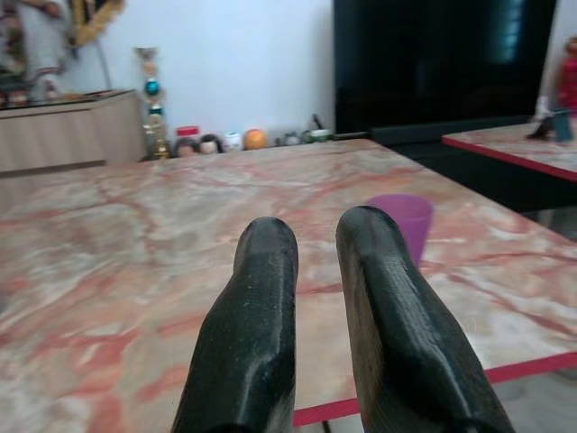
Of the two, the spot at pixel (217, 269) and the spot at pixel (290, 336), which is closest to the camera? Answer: the spot at pixel (290, 336)
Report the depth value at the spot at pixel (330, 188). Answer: around 677 mm
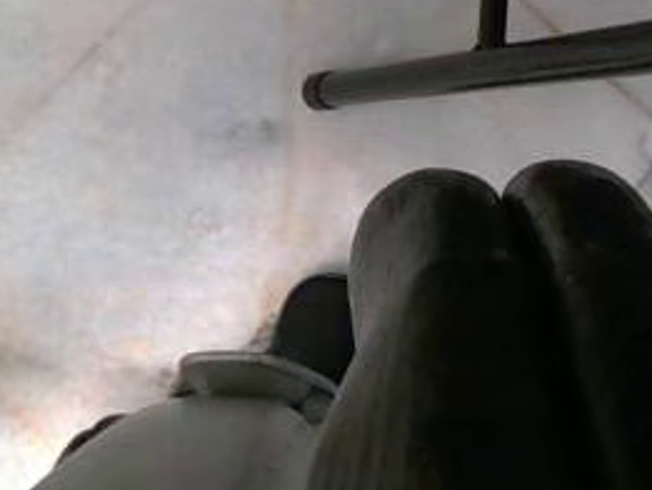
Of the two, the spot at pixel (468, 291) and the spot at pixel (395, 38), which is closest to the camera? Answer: the spot at pixel (468, 291)
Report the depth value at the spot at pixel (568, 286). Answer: around 73 mm
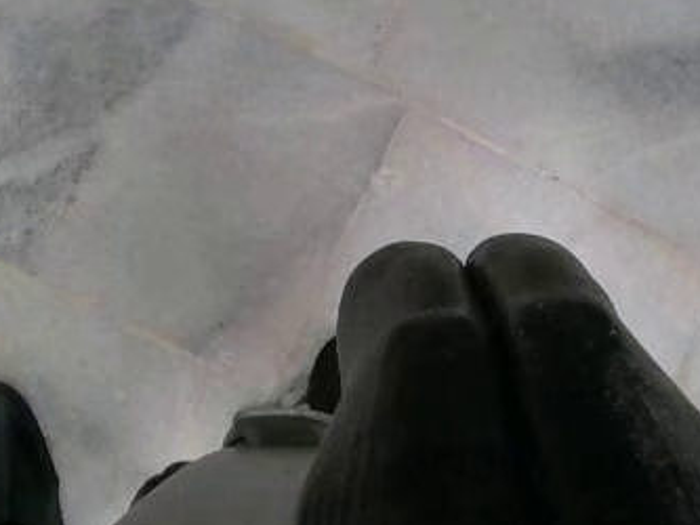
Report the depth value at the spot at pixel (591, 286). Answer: around 82 mm
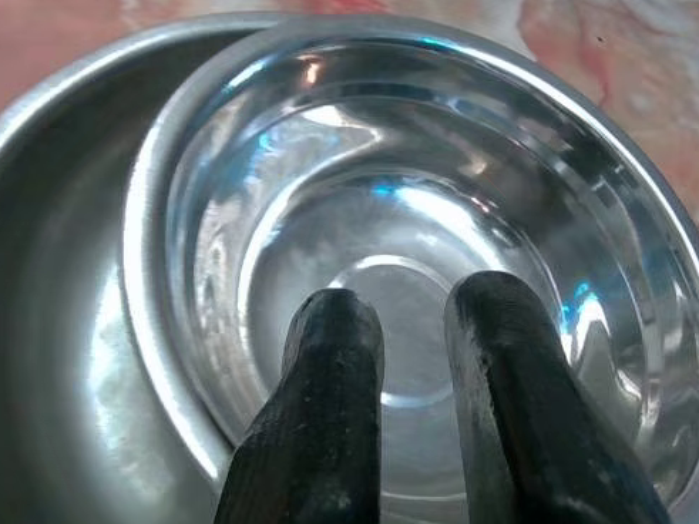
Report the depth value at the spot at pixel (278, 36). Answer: around 143 mm
